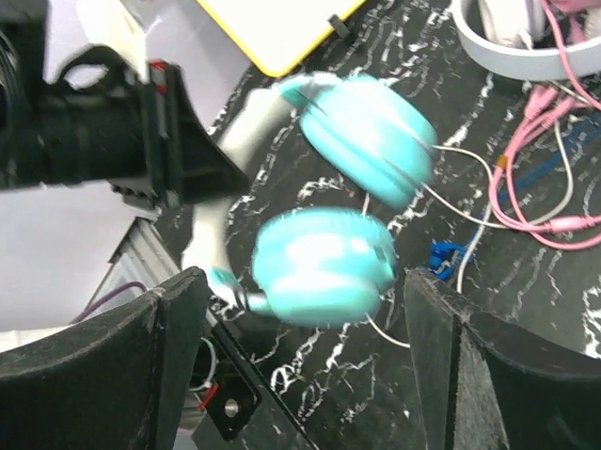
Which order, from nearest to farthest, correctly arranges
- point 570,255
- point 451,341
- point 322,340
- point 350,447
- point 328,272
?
point 451,341
point 328,272
point 570,255
point 350,447
point 322,340

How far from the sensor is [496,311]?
1.314 feet

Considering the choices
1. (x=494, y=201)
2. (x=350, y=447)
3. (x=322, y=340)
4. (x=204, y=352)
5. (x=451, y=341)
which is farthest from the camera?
(x=204, y=352)

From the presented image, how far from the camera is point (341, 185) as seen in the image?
548 millimetres

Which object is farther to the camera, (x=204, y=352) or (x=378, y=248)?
(x=204, y=352)

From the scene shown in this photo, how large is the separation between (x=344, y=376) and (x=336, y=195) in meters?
0.20

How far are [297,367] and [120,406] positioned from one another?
0.45 metres

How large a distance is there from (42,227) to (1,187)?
19.50 inches

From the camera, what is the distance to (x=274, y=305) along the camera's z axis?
0.910 ft

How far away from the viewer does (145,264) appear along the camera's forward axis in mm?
756

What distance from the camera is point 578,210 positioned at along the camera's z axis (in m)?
0.38

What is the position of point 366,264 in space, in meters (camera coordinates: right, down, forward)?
(0.037, 0.022, 0.257)

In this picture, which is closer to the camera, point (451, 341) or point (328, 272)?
point (451, 341)

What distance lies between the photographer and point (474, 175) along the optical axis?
44.7cm

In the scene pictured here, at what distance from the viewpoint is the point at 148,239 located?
770 millimetres

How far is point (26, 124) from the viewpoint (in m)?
0.26

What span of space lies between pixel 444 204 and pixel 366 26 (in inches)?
10.92

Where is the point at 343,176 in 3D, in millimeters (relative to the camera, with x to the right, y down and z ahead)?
(52, -58, 549)

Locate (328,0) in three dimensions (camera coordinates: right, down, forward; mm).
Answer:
(36, -285, 582)

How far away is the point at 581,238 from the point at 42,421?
1.343 ft

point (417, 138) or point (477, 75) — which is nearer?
point (417, 138)

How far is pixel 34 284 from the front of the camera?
0.75 metres

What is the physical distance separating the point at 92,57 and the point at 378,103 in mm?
176
